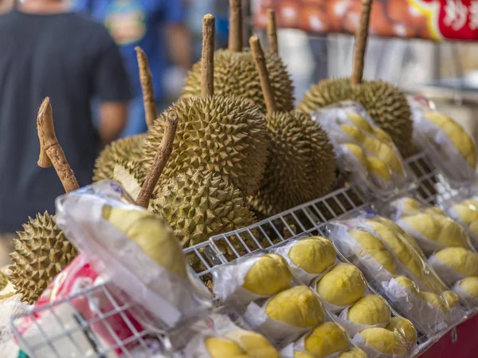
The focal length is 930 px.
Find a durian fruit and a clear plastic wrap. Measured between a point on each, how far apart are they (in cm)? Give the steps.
Durian fruit: at (43, 230), depth ≈ 145.4 cm
Clear plastic wrap: at (133, 252), depth ≈ 123.3 cm
Offset across the image ≈ 16.6 cm
Depth offset = 145.4 − 123.3 = 22.1 cm
Total distance = √(offset across the image² + depth offset²) = √(16.6² + 22.1²) = 27.6 cm
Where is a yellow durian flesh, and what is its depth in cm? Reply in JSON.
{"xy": [149, 236], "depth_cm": 123.6}
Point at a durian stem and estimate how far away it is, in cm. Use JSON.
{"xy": [158, 160], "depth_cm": 145.6}
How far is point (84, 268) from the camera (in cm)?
128.7
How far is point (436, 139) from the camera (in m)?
2.048
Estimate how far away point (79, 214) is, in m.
1.233
